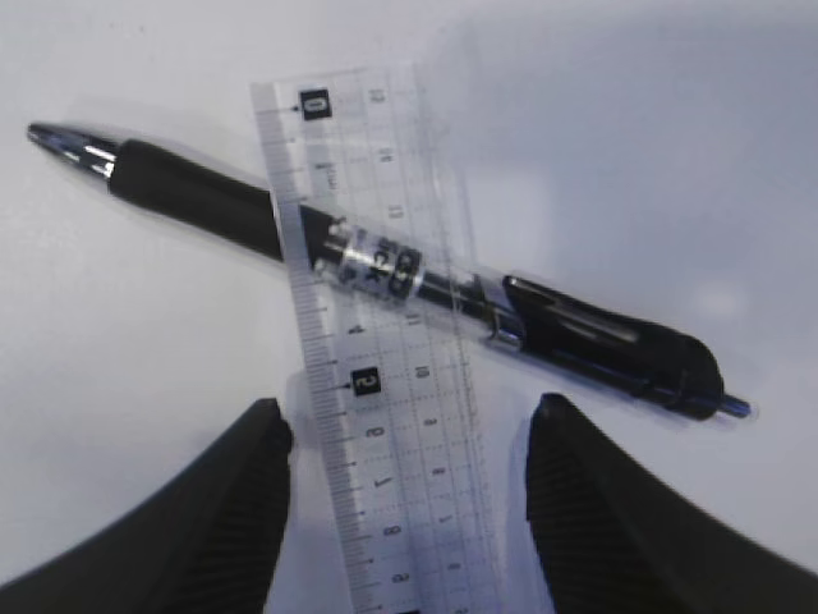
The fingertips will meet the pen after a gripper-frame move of 5.0cm right, 0.6cm up and 0.8cm forward.
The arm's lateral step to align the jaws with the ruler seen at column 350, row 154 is 1.0cm left.
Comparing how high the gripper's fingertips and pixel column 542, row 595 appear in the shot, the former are higher.
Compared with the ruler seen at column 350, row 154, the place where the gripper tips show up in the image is lower.
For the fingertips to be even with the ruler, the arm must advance 1.6cm.
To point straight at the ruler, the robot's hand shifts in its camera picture up.
